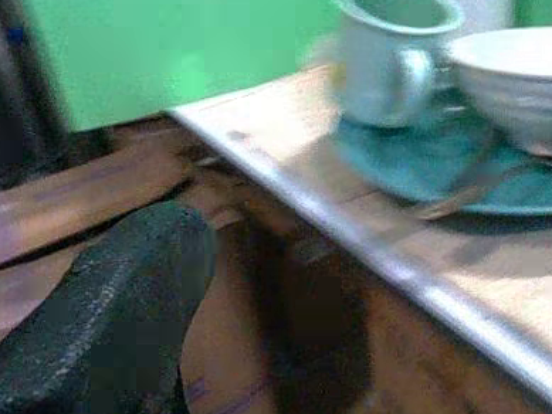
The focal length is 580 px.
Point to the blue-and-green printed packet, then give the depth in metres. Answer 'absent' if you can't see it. absent
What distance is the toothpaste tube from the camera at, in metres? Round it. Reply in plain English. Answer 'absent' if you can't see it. absent
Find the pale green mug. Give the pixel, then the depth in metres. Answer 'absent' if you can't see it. [386, 48], 0.31 m
